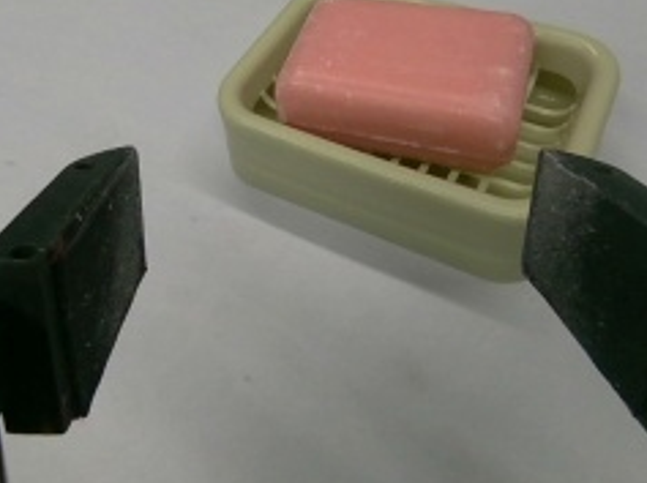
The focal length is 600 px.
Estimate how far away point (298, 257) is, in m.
0.201
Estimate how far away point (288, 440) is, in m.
0.165
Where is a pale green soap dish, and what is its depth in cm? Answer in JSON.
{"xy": [449, 214], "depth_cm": 17.4}
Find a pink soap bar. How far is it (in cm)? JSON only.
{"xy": [399, 83], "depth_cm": 18.1}
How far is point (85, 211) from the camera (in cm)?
8.0
